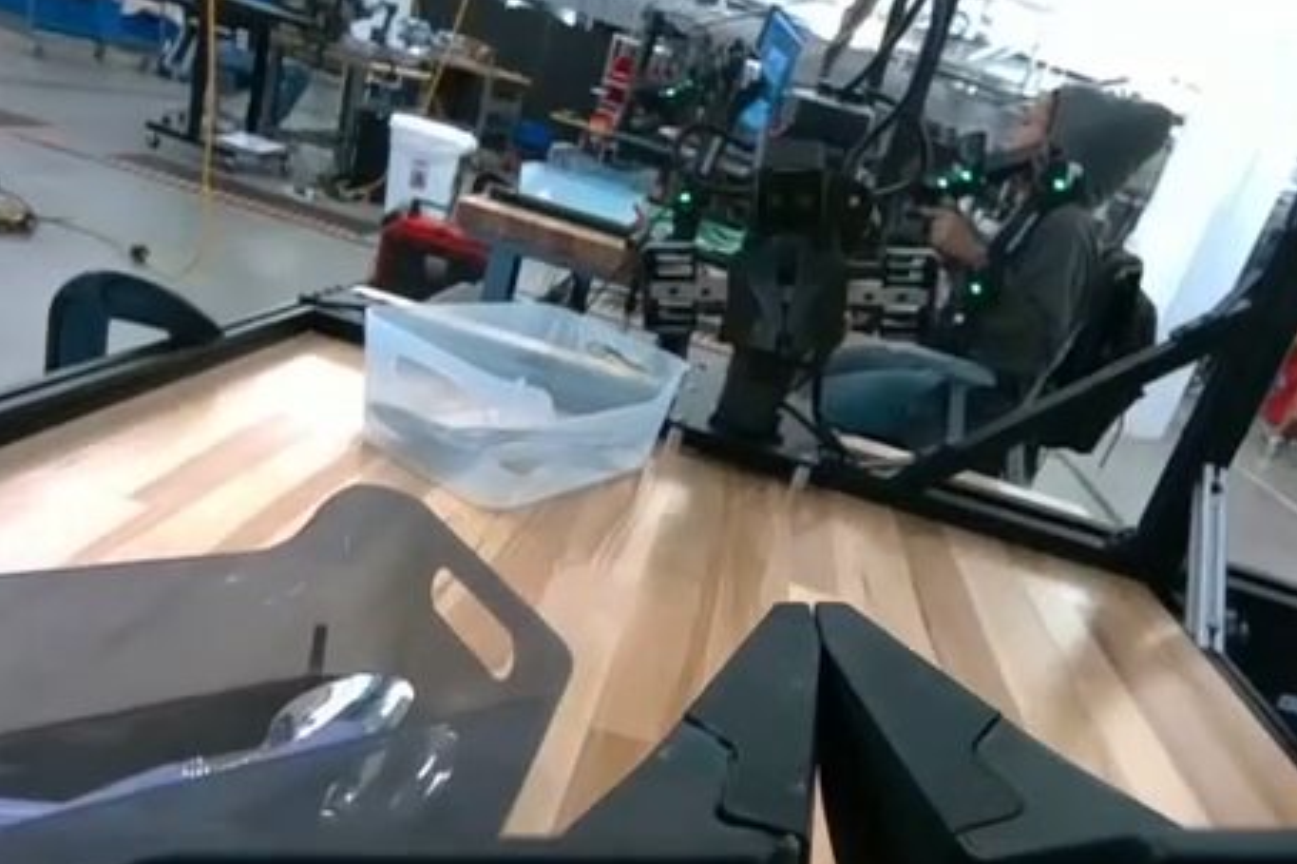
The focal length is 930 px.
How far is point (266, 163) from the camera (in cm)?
498.6
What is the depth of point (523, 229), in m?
1.720
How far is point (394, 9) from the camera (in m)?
4.820
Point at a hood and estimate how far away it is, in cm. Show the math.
Location: (1110, 132)
Endpoints: (1049, 132), (1151, 159)
Apparent span = √((1151 - 1049)² + (159 - 132)²) = 106 px
True span ≈ 21.0 cm
Depth = focal length × true span / apparent span = 930 × 21.0 / 106 = 184.2 cm
